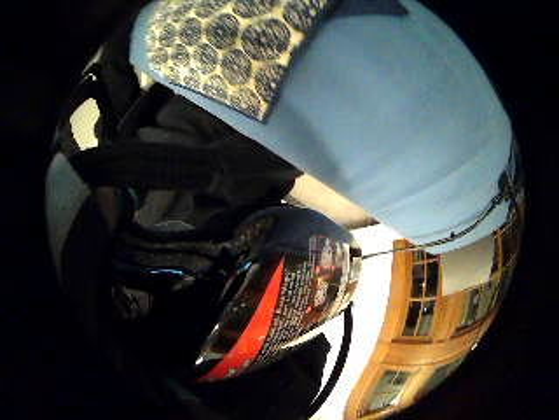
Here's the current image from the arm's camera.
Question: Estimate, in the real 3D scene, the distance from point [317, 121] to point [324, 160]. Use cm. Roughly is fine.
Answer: Approximately 5cm

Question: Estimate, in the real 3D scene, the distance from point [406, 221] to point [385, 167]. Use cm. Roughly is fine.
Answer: Approximately 12cm

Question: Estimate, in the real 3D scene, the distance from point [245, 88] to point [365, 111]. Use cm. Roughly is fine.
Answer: Approximately 12cm

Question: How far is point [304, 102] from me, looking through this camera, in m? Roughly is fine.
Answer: Approximately 0.11m

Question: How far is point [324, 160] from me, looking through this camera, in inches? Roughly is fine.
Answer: Approximately 6in

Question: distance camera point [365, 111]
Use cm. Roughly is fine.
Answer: Approximately 9cm

